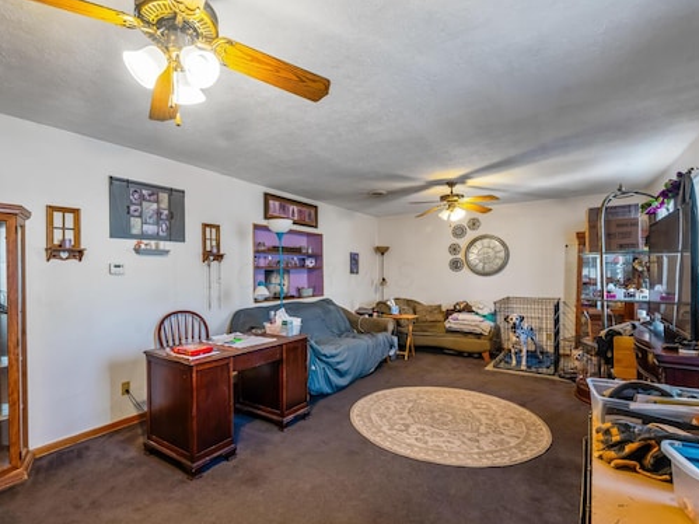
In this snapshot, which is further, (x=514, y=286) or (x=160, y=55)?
(x=514, y=286)

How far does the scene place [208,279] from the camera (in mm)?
3801

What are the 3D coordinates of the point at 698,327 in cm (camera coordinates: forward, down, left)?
(254, 43, -226)

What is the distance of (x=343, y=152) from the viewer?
3368mm

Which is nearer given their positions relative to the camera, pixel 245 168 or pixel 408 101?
pixel 408 101

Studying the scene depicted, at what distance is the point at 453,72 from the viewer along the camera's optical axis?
2102 mm

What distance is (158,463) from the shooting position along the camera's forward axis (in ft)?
7.99

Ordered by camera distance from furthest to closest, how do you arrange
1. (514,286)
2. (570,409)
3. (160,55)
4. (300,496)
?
(514,286) > (570,409) > (300,496) > (160,55)

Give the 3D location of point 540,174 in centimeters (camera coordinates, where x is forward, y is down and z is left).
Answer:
(429, -97, -211)

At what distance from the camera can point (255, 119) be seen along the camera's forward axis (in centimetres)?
261

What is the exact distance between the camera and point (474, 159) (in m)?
3.66

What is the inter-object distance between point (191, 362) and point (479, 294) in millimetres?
5201

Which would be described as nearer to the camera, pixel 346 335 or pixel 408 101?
pixel 408 101

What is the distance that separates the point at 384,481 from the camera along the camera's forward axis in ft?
7.57

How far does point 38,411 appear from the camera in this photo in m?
2.47

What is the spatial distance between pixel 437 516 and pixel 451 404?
171 centimetres

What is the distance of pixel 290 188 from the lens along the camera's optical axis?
4.73 m

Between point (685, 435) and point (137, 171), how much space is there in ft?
12.4

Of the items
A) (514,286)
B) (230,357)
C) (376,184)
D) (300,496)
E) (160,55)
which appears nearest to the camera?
(160,55)

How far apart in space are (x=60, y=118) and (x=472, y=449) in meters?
3.83

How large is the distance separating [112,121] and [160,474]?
2.49 m

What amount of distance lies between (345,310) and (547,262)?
3.23 meters

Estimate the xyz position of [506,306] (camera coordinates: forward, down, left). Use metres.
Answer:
(6.16, 0.74, -2.54)
